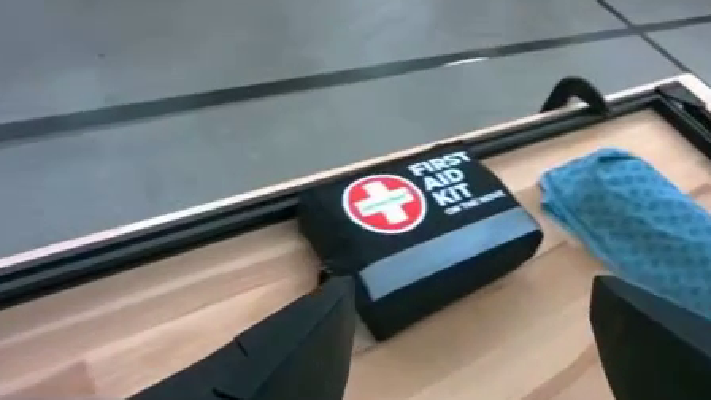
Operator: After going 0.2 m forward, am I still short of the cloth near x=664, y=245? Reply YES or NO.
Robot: YES
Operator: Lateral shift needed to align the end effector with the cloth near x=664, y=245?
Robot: Right by 21.5 cm
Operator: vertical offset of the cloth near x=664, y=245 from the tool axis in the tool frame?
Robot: Down by 15.0 cm
